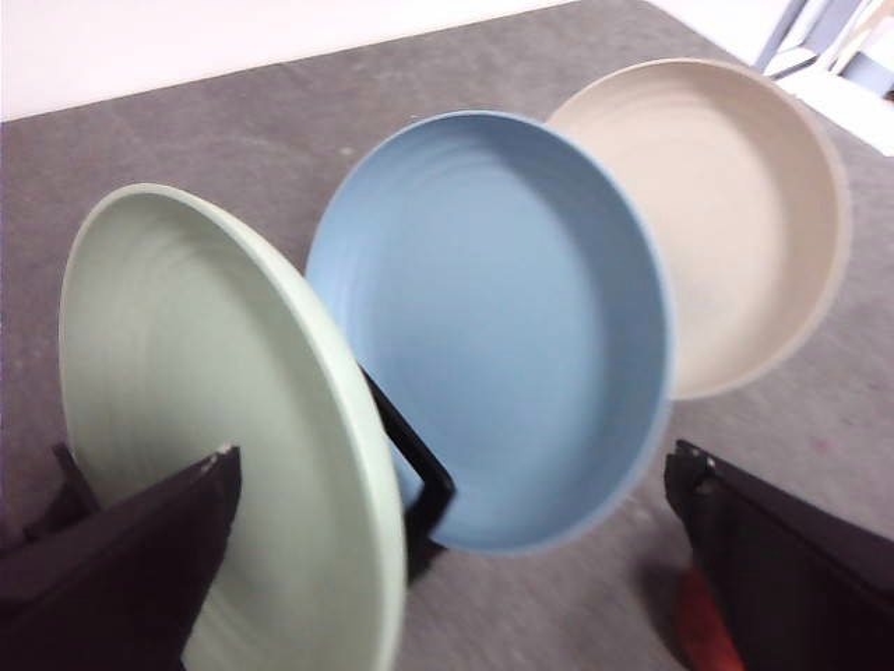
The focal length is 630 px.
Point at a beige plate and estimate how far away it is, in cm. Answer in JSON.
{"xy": [713, 210], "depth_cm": 39.0}
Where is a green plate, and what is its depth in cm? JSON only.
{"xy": [196, 392], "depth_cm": 25.2}
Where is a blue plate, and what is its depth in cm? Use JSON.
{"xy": [489, 322], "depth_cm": 31.4}
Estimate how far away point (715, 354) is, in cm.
38.1
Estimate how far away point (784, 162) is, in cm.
36.6
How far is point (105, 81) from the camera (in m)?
0.514
